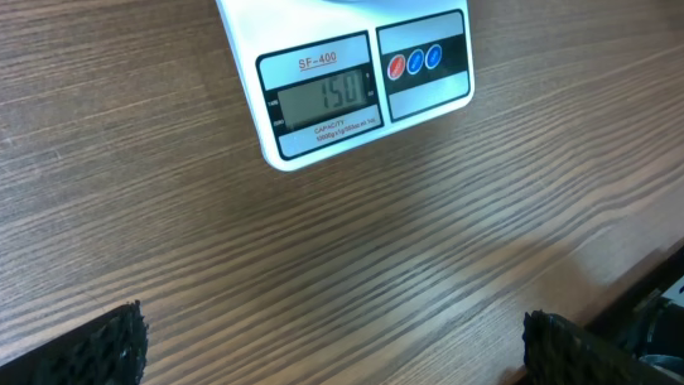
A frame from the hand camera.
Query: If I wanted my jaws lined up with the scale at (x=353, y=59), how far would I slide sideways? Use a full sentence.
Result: Taken left-right from the claw, the scale at (x=353, y=59) is located 5 millimetres right.
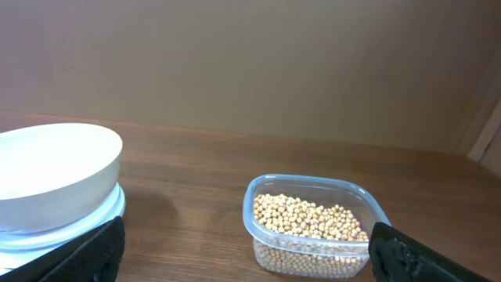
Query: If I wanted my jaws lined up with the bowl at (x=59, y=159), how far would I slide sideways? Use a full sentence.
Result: Taken left-right from the claw, the bowl at (x=59, y=159) is located 269 millimetres left.
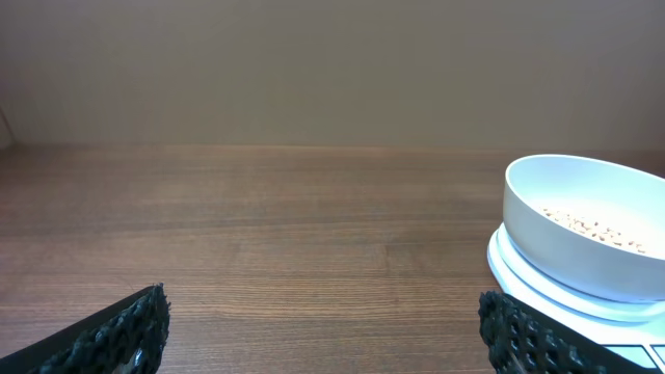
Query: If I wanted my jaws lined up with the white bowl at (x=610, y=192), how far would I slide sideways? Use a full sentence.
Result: Taken left-right from the claw, the white bowl at (x=610, y=192) is located 287 millimetres right.
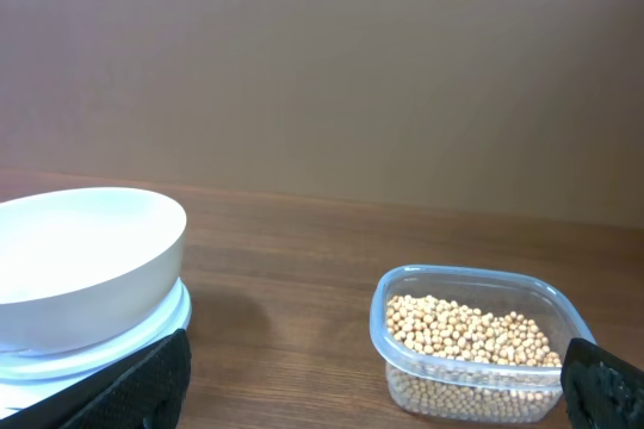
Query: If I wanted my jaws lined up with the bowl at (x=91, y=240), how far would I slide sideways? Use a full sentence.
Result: Taken left-right from the claw, the bowl at (x=91, y=240) is located 269 millimetres left.
